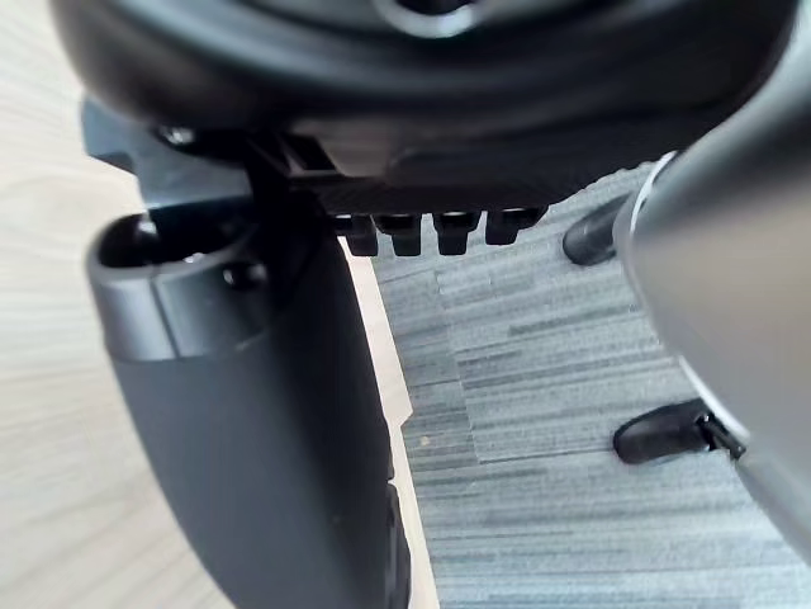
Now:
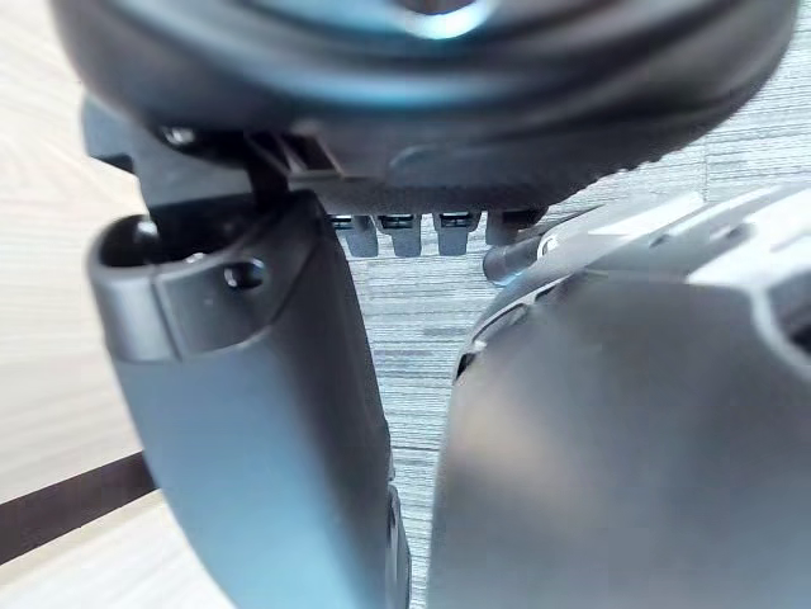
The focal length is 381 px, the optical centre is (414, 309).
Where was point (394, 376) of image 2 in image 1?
[484, 384]
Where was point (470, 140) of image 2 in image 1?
on the gripper
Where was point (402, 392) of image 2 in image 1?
[496, 400]
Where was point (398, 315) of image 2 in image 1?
[477, 319]
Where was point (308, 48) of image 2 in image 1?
moved
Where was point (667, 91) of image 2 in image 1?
on the gripper
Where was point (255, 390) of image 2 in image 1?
moved
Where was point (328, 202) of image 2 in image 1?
on the gripper
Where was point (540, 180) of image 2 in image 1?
on the gripper
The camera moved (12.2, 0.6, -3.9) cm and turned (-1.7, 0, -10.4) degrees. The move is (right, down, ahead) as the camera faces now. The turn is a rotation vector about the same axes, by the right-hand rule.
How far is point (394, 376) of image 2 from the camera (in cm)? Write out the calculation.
In image 1: (484, 384)
Lens distortion: small
With the camera's turn undone = (484, 384) rotated by (1.7, 0, 10.4) degrees = (470, 384)
Disparity in x = 470 - 394 = 76 px
Pixels from centre = 470 - 414 = 56 px
Depth = (focal length * move right - pixels from centre * move ahead) / disparity = (381 * 12.2 - 56 * (-3.9)) / 76 = (4648.2 - (-218.4)) / 76 = 4866.6 / 76 = 64.0 cm
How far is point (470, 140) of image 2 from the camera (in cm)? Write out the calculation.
In image 1: it moves with the camera, so can't triangulate
Estimated depth ≈ 5.0 cm
